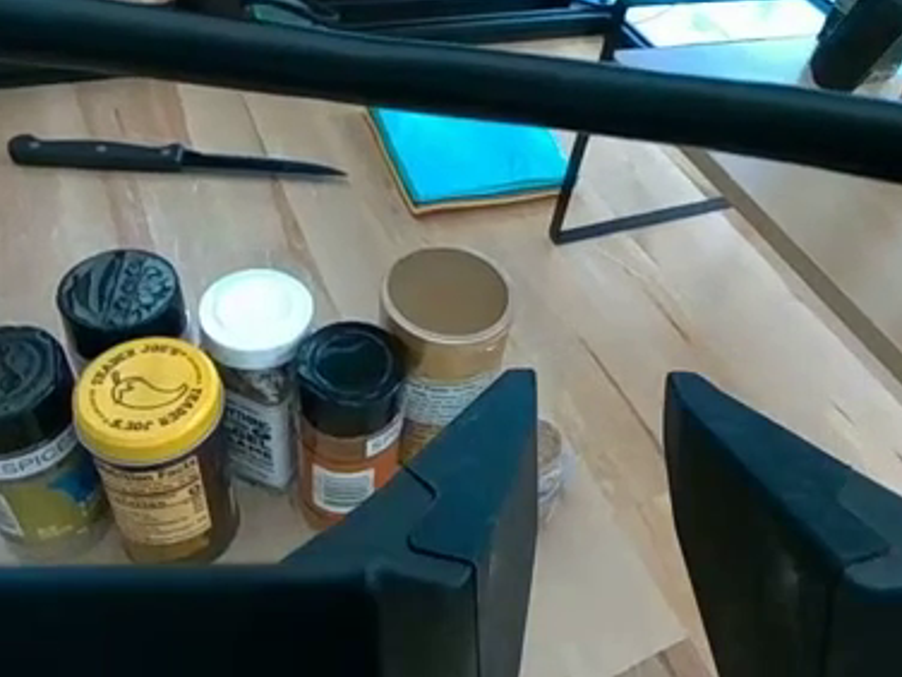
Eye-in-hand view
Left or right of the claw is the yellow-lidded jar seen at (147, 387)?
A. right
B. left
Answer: B
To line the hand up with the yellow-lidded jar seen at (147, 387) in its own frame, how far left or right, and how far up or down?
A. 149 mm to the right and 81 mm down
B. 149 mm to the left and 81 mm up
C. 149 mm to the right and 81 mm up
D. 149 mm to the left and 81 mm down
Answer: D
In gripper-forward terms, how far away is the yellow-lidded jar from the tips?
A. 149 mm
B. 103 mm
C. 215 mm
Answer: A
